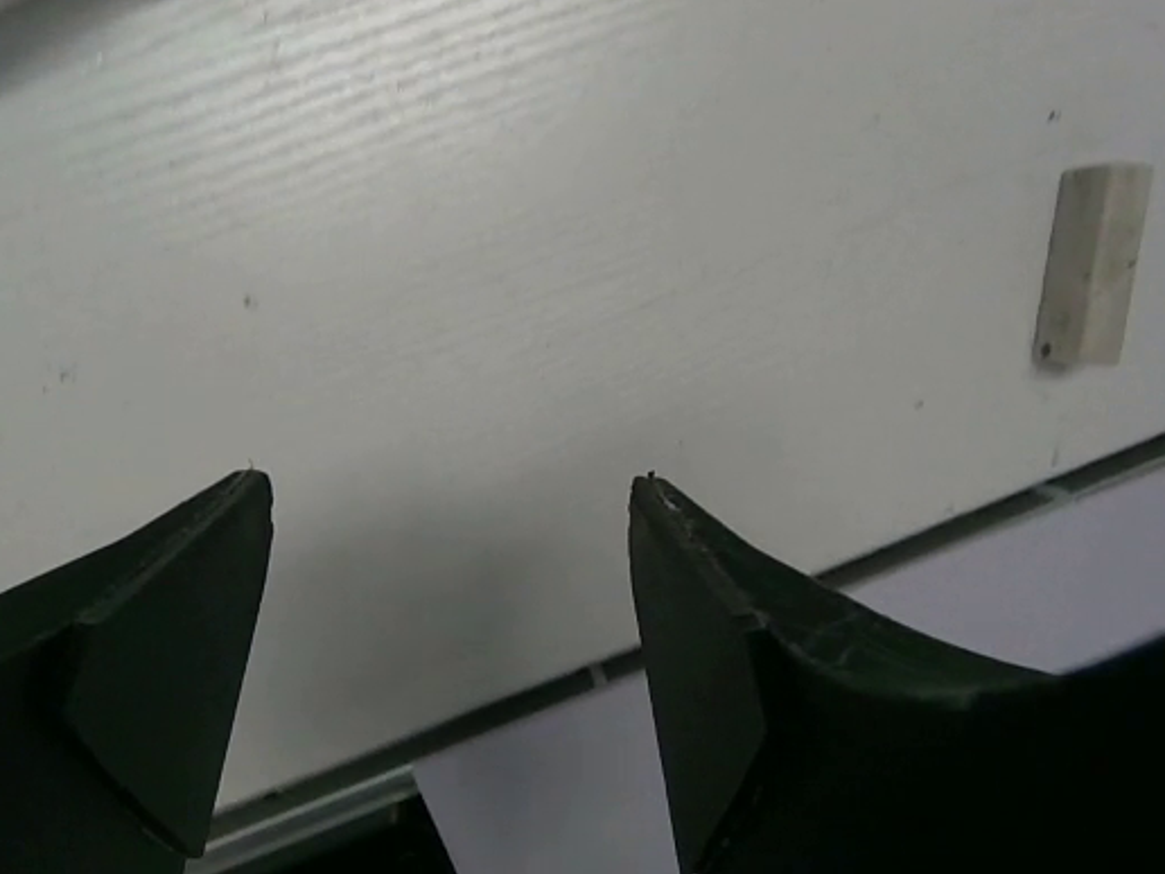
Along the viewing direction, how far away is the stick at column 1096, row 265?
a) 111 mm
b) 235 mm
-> b
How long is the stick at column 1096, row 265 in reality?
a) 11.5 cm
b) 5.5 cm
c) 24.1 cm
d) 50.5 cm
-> b
